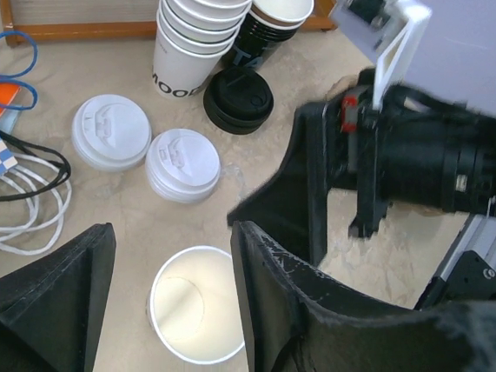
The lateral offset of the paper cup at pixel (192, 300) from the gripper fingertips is 0.006 metres to the right.
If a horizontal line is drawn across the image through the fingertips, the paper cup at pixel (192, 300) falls below it.
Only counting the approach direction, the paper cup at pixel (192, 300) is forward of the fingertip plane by 0.081 metres.
